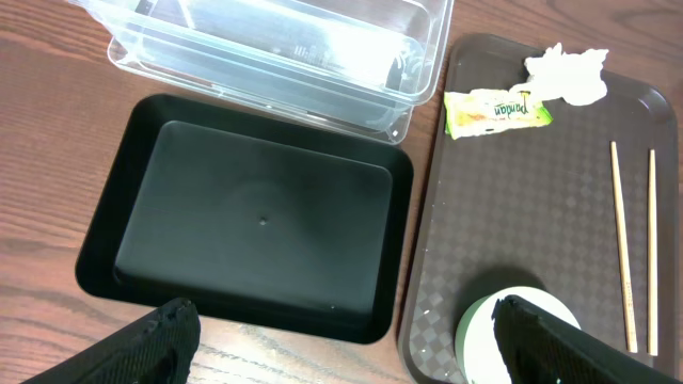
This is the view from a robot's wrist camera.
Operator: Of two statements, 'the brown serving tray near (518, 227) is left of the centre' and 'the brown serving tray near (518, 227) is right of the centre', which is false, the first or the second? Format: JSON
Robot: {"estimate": "the first"}
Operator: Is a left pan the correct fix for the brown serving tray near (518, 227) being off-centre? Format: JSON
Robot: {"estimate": "no"}
